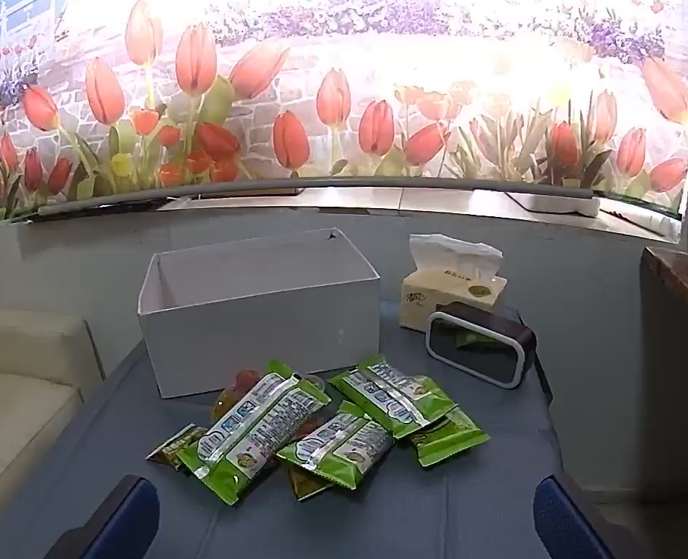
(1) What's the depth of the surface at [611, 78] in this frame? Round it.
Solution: 63 cm
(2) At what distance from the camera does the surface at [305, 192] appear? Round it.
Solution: 90 cm
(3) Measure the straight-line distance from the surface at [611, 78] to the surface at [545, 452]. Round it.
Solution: 63 cm
